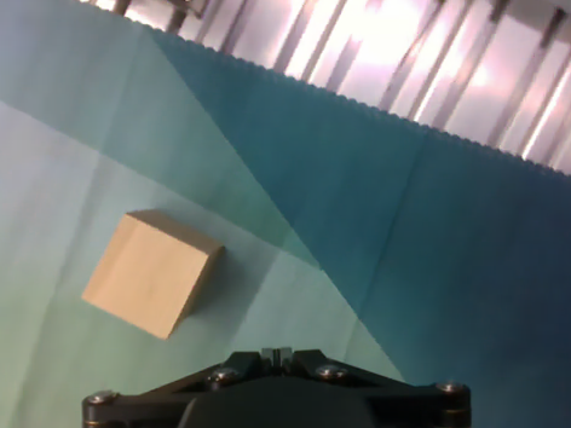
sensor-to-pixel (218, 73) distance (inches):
15.4
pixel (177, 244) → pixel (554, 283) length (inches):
10.4
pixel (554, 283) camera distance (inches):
15.3
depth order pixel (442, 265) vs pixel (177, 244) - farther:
pixel (442, 265)
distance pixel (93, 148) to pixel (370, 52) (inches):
8.3
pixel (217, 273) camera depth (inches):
15.6
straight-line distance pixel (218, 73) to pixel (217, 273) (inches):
5.7
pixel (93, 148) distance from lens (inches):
15.6
